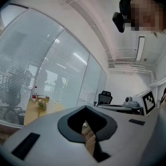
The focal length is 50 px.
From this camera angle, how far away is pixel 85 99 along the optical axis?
5.305 feet

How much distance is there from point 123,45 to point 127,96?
2666 millimetres

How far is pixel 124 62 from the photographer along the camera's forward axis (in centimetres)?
203.6

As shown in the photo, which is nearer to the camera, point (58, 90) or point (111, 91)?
point (58, 90)

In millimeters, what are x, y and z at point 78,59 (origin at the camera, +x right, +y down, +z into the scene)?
(-130, -630, 1231)

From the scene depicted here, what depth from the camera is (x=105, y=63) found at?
2.631 metres

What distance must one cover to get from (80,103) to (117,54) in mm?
3129

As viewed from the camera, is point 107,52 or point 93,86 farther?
point 107,52

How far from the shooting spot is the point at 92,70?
1.719 m

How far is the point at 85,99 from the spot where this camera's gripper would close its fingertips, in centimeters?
158.8

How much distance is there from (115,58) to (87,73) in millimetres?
2422

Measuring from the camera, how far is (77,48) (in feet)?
3.841

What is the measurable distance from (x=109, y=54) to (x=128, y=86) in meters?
2.257

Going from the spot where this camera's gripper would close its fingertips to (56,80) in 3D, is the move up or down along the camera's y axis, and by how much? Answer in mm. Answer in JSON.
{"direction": "up", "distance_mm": 108}

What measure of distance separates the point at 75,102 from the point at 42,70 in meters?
1.109

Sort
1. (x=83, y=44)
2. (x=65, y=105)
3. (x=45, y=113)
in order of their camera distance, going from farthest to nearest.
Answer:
1. (x=83, y=44)
2. (x=65, y=105)
3. (x=45, y=113)

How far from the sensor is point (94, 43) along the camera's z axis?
1641 mm

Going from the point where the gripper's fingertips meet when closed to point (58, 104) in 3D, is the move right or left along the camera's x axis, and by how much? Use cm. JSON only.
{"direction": "left", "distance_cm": 47.0}

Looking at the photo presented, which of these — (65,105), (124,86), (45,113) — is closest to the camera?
(45,113)

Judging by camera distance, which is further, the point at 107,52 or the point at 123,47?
the point at 107,52

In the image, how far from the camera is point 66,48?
0.948m

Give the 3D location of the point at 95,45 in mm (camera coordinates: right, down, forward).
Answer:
(491, -1565, 1701)

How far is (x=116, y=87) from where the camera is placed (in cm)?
259.3

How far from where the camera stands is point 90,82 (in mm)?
1701

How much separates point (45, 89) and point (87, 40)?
192.0 cm

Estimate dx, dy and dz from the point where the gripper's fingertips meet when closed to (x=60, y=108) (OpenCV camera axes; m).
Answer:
(-0.371, 0.346, 0.565)

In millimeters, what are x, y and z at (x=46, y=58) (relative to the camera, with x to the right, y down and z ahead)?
(-664, -440, 720)
